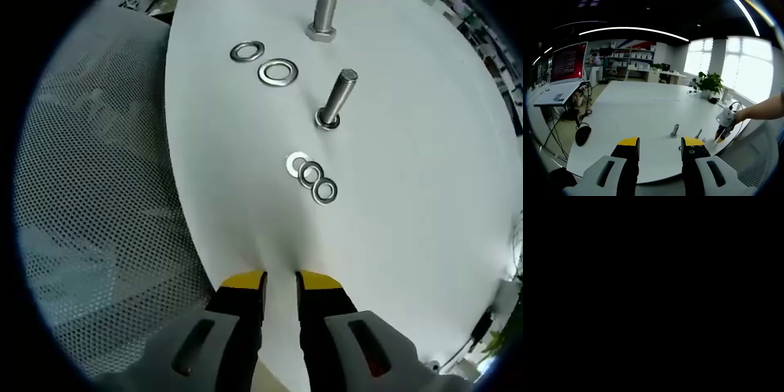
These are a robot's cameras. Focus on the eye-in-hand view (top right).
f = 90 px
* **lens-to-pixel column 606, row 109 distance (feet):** 1.6
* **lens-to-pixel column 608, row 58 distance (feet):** 14.1
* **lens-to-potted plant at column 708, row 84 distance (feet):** 3.0
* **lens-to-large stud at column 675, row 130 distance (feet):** 1.2
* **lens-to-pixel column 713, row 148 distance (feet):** 1.0
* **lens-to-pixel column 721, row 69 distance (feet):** 7.0
